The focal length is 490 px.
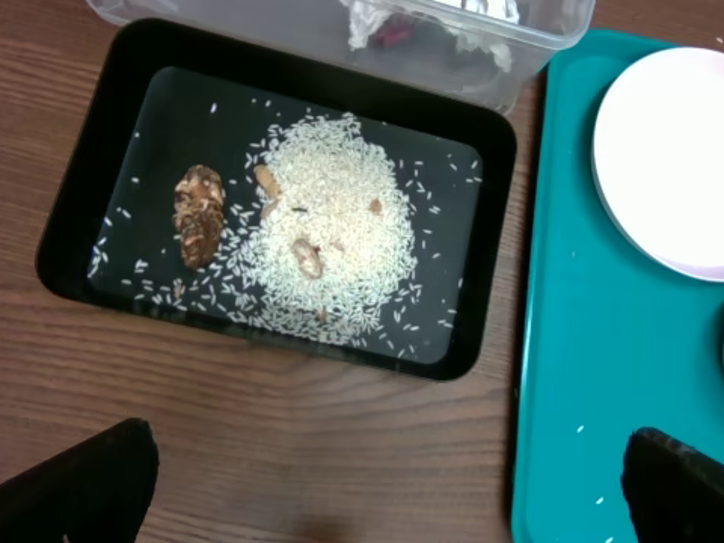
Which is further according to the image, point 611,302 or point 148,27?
point 611,302

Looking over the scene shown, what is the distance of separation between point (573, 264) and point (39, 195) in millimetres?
375

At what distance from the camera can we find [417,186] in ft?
1.165

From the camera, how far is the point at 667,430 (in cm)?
34.0

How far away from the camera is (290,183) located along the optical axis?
0.345 meters

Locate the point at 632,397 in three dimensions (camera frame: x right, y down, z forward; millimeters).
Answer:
(197, 92, 342)

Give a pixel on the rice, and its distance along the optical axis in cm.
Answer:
(332, 227), 33.6 cm

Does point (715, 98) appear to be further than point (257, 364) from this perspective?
Yes

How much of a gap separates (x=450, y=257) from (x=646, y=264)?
0.154 metres

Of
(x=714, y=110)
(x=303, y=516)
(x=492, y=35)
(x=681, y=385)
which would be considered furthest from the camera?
(x=714, y=110)

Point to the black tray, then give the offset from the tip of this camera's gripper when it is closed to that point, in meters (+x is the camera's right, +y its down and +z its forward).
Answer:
[91,198], offset (-0.178, -0.081, 0.228)

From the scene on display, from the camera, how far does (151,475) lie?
9.7cm

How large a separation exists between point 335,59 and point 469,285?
0.631ft

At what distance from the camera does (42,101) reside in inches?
13.71

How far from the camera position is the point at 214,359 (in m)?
0.329

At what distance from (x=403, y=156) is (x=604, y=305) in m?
0.185

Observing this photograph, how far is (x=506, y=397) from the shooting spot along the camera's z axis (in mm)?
339

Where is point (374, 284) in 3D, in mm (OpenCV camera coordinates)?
(10, 9, 340)

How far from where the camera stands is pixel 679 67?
0.370 m
